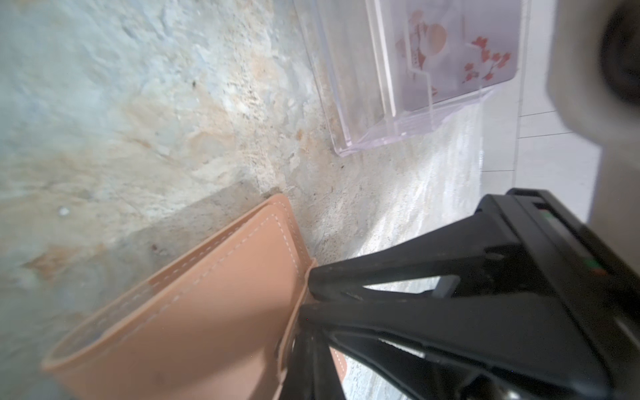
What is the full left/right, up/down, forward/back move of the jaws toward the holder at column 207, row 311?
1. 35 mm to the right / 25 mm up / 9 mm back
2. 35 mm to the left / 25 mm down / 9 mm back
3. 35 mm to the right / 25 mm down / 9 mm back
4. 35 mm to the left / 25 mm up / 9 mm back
4
